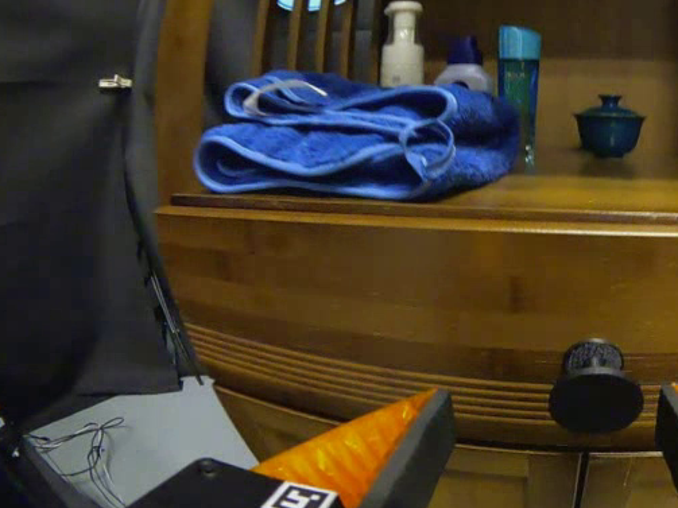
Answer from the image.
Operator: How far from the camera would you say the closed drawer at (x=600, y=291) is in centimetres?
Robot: Roughly 15.9 centimeters from the viewpoint.
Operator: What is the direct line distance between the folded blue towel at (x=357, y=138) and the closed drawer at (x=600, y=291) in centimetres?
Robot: Close to 14.9 centimeters.
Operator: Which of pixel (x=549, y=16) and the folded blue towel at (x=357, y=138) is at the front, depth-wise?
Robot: The nearer one is the folded blue towel at (x=357, y=138).
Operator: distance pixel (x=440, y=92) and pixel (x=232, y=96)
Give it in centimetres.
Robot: 14.6 centimeters
